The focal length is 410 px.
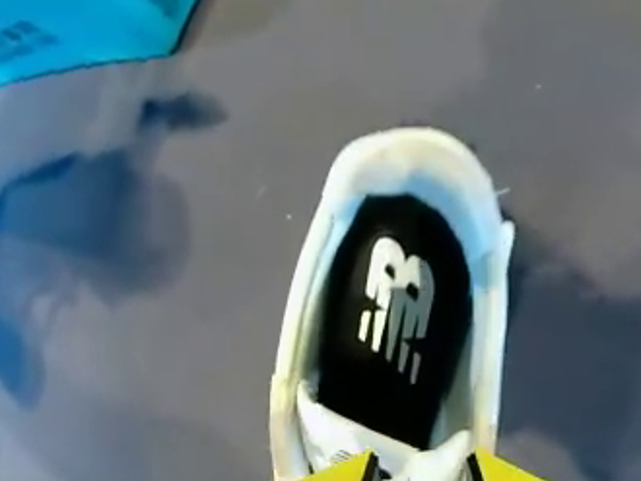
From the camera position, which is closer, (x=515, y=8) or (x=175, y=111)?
(x=515, y=8)

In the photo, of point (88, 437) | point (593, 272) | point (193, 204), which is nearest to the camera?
point (593, 272)

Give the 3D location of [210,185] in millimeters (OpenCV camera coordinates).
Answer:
(-67, -34, 240)

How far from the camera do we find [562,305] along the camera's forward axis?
188mm

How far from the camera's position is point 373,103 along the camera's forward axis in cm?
21.8

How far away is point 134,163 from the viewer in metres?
0.256

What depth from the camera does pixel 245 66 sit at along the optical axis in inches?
9.41

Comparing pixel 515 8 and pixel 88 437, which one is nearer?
pixel 515 8

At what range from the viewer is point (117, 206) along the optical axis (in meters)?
0.259

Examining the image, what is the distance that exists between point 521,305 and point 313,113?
15.6cm

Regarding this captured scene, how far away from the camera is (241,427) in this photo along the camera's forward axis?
9.05 inches

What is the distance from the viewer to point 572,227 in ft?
0.617

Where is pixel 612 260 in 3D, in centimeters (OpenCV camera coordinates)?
(15.7, 0.7, 18.1)

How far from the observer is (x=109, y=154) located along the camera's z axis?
0.864 feet

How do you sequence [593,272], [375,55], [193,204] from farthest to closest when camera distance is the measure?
[193,204] > [375,55] > [593,272]

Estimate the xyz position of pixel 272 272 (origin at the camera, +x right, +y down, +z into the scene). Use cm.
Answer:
(-2.7, 1.7, 22.7)

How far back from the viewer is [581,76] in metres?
0.189

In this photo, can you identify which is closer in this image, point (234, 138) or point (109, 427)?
point (234, 138)

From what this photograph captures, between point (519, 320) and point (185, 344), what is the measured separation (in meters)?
0.197

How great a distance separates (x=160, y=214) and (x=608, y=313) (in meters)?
0.274

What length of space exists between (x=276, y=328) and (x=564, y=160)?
0.605 ft

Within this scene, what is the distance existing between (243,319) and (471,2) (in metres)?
0.230

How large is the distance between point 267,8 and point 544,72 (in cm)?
17.7
